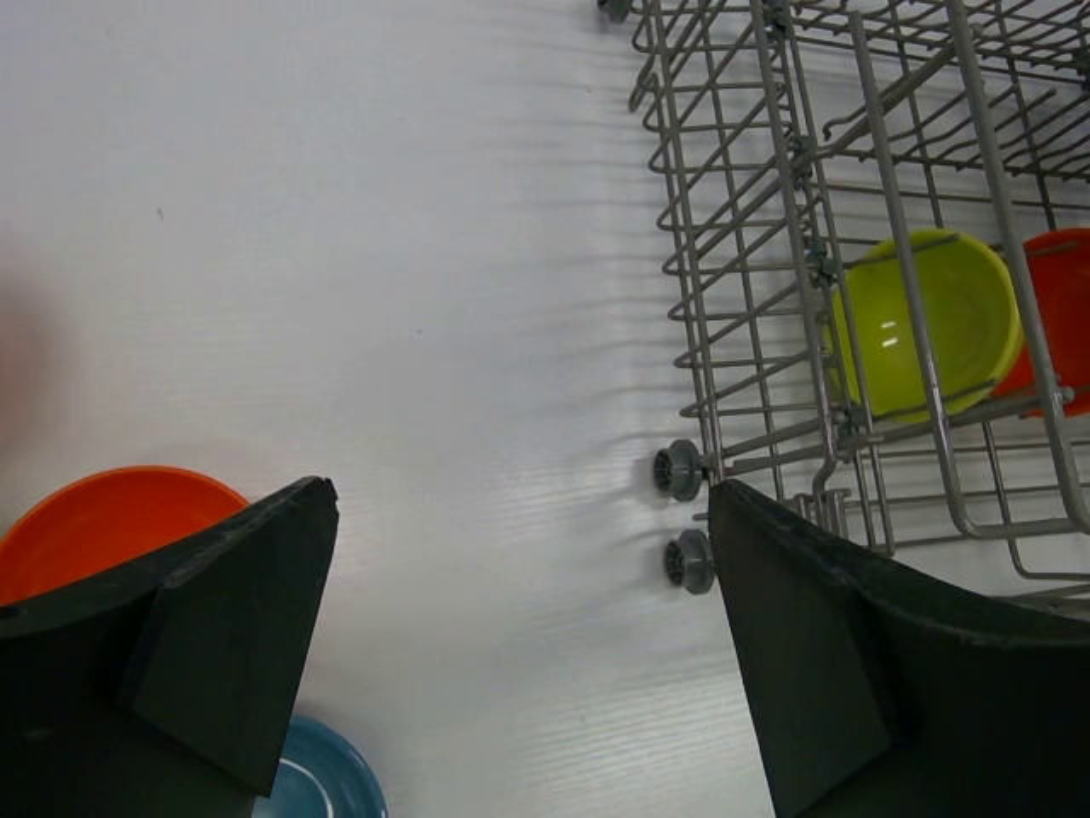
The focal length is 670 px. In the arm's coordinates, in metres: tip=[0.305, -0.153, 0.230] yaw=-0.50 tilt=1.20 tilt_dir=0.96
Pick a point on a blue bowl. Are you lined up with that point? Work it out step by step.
Blue bowl: at (324, 779)
Spot straight below the gripper: (429, 568)
Offset right in the image ≈ -0.045 m
Offset up in the image ≈ -0.097 m
Image right, in the arm's axes = (cos(yaw), sin(yaw)) = (cos(-0.50), sin(-0.50)) = (0.878, -0.479)
Image up, in the arm's axes = (-sin(yaw), cos(yaw)) = (0.479, 0.878)
Move = offset right * image right + offset up * image up = -0.045 * (0.878, -0.479) + (-0.097) * (0.479, 0.878) = (-0.086, -0.064) m
New position = tip + move = (0.305, -0.153) + (-0.086, -0.064) = (0.219, -0.217) m
Distance to move = sqrt((-0.086)^2 + (-0.064)^2) = 0.107 m
Lined up (within 0.02 m)? 0.107 >= 0.02, so no
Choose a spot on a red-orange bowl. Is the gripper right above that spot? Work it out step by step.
Red-orange bowl: at (114, 515)
Spot straight below the gripper: (429, 568)
Offset right in the image ≈ -0.142 m
Offset up in the image ≈ 0.017 m
Image right, in the arm's axes = (cos(yaw), sin(yaw)) = (cos(-0.50), sin(-0.50)) = (0.878, -0.479)
Image up, in the arm's axes = (-sin(yaw), cos(yaw)) = (0.479, 0.878)
Move = offset right * image right + offset up * image up = -0.142 * (0.878, -0.479) + 0.017 * (0.479, 0.878) = (-0.117, 0.083) m
New position = tip + move = (0.305, -0.153) + (-0.117, 0.083) = (0.188, -0.070) m
Distance to move = sqrt((-0.117)^2 + 0.083^2) = 0.143 m
Lined up (within 0.02 m)? 0.143 >= 0.02, so no
